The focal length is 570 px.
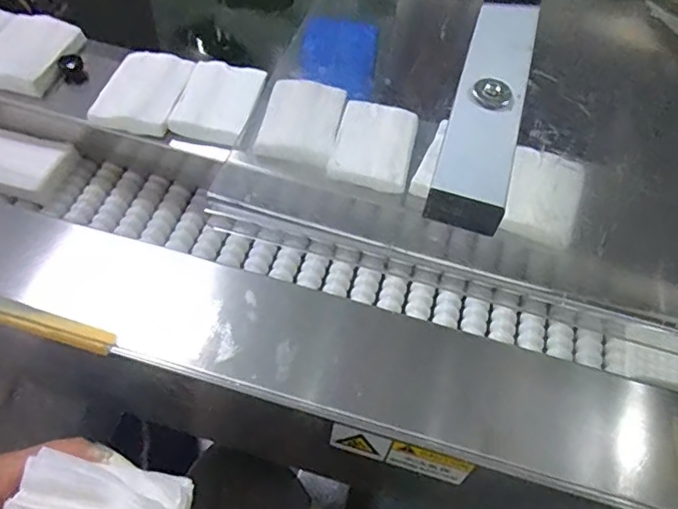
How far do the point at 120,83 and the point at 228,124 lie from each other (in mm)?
115

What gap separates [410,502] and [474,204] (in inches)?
39.35

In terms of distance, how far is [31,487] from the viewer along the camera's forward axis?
34.2 cm

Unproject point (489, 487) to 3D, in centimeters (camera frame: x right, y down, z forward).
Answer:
(28.2, 43.6, 106.5)

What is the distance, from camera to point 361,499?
109.3 centimetres

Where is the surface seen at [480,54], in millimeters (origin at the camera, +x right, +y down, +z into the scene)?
(68, -96, 272)

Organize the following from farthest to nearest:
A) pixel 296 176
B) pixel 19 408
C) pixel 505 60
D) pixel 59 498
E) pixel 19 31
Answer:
pixel 19 408 > pixel 19 31 > pixel 296 176 > pixel 59 498 > pixel 505 60

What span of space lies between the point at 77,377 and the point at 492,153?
751 mm

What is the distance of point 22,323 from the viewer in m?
0.419

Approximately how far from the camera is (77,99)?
614 mm

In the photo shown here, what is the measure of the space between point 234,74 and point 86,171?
7.98 inches

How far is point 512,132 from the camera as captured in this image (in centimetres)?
24.6

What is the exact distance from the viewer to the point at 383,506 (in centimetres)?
108.7

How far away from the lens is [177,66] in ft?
1.929

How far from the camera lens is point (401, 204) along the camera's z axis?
0.549 metres

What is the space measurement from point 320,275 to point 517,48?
32.1 cm

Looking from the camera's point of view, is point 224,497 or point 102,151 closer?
point 224,497

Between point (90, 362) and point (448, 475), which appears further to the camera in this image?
point (90, 362)

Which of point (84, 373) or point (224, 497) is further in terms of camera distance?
point (84, 373)

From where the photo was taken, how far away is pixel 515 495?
41.48 inches

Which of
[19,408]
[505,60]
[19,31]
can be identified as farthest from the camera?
[19,408]

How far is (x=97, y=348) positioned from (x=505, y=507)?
895mm

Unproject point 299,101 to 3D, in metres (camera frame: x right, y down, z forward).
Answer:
(-0.038, -0.148, 0.552)
